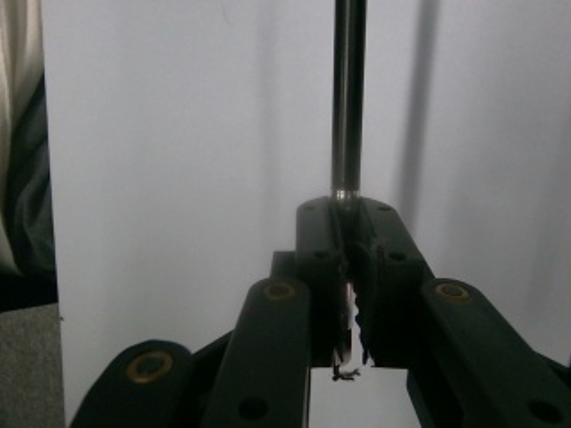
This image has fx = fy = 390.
Give the pixel coordinates of the stick. Don't guess: give "skip" if it isn't shown.
Answer:
(348, 98)
Which lies at a shorter distance from the camera: pixel (523, 77) or pixel (33, 395)?
Answer:
The closer one is pixel (523, 77).
